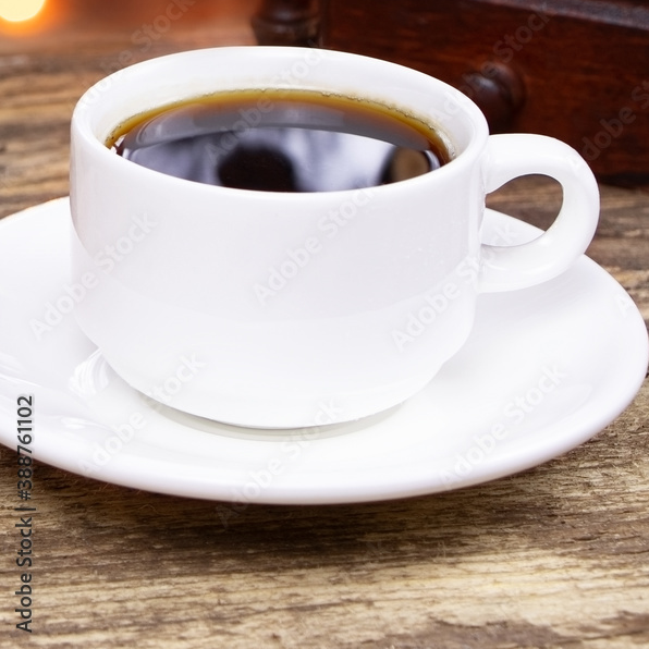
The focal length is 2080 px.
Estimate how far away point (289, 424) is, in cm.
38.5
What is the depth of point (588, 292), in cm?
42.6
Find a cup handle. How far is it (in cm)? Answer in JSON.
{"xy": [563, 227], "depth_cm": 41.3}
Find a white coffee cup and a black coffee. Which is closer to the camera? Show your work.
White coffee cup: pixel (297, 252), depth ≈ 37.4 cm
Black coffee: pixel (280, 142), depth ≈ 41.2 cm
Comparison: 37.4 < 41.2
Closer: white coffee cup
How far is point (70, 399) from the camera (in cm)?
39.7
